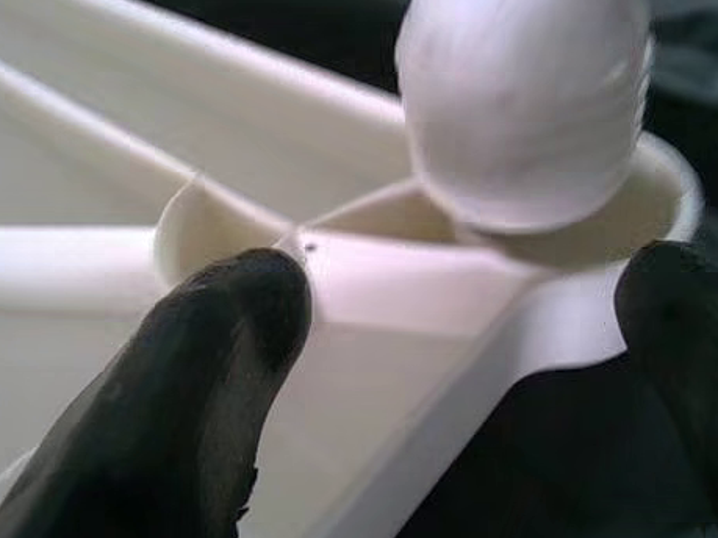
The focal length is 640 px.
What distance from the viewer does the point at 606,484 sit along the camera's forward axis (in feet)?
0.41

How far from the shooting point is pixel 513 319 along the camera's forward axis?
12.8cm

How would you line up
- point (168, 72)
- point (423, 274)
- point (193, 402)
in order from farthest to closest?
point (168, 72) > point (423, 274) > point (193, 402)

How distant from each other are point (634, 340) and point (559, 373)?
44 mm

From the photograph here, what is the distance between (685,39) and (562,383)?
0.559ft

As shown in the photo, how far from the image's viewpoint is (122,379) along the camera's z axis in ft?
0.22

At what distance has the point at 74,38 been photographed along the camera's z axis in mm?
274

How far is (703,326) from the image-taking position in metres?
0.07

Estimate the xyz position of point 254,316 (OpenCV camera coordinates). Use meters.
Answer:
(-0.013, 0.006, 0.084)

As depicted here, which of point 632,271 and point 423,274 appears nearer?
point 632,271

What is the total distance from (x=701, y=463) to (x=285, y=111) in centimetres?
16.0

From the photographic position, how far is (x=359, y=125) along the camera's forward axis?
184 mm

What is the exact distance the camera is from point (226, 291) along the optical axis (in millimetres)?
82

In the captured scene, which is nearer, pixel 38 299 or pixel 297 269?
pixel 297 269

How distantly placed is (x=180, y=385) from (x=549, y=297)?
0.08 metres

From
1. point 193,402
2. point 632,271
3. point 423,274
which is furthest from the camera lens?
point 423,274

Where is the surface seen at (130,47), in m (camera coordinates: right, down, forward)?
(-0.088, -0.086, 0.250)

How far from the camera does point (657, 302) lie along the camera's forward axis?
0.284 feet

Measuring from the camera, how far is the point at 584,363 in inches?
5.49

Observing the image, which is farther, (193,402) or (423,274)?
(423,274)

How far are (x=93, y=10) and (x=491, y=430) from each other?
237 mm

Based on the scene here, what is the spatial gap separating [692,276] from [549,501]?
0.06m

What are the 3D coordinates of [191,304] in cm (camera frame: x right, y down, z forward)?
(-2.0, 0.4, 7.8)
